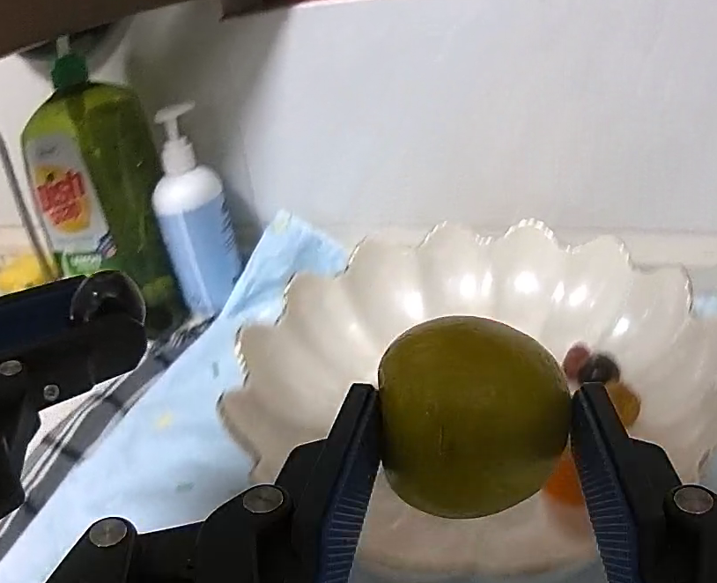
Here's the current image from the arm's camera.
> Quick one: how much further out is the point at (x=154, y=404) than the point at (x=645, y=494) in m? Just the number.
0.308
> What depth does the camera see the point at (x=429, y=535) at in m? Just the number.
0.248
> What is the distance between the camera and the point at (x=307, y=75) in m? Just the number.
0.394
